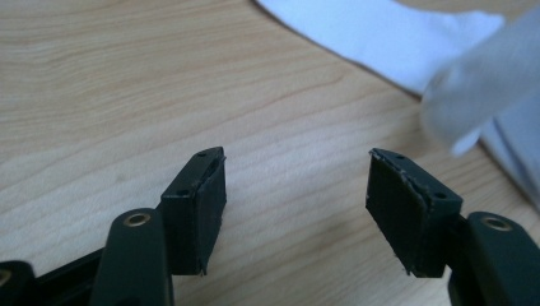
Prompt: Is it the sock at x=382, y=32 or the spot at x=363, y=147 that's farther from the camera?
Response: I'd go with the sock at x=382, y=32.

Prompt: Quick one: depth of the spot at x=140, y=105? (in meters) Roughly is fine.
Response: Close to 0.12 meters.

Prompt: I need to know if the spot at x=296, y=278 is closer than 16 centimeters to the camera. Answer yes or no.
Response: yes

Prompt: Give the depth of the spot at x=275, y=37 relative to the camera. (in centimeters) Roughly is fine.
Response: The camera is 16 centimeters from the spot at x=275, y=37.

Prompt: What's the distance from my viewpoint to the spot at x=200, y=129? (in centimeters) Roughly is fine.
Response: I'd say 12 centimeters.

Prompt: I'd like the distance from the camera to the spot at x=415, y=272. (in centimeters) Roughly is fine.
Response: About 7 centimeters from the camera.

